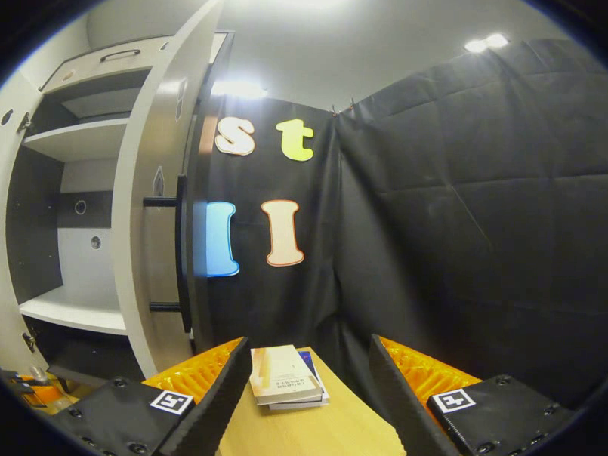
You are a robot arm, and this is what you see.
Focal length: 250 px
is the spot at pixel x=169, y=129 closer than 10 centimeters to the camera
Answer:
no
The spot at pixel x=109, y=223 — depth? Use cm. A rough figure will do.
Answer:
53 centimeters
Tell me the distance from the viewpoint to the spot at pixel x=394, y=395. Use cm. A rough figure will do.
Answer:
8 centimeters
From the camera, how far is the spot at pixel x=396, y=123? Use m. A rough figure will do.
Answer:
0.83 meters
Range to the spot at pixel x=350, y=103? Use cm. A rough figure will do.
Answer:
132 centimeters
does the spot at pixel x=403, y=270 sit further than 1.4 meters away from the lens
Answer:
no
